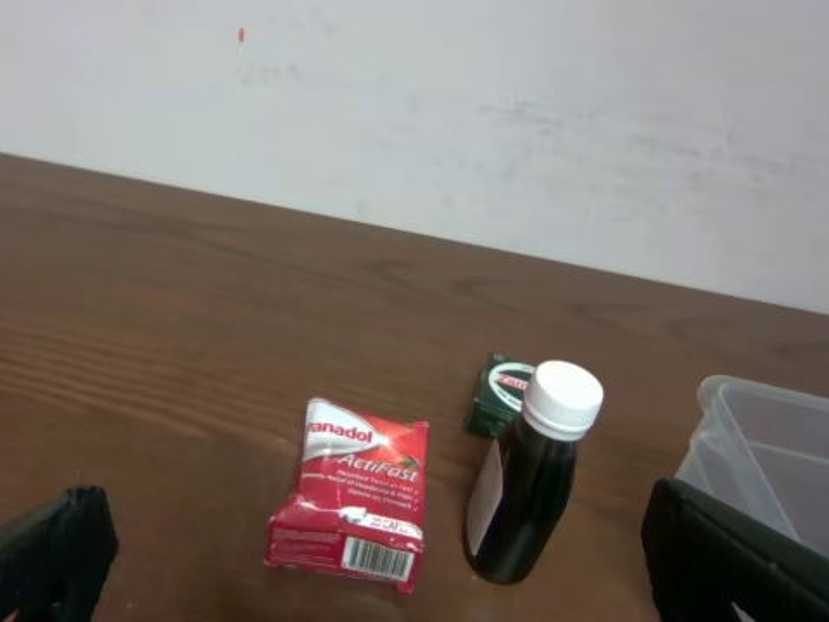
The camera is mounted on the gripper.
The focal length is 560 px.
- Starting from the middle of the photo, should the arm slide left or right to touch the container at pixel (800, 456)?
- right
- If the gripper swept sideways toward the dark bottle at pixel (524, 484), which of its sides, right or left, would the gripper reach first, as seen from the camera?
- left
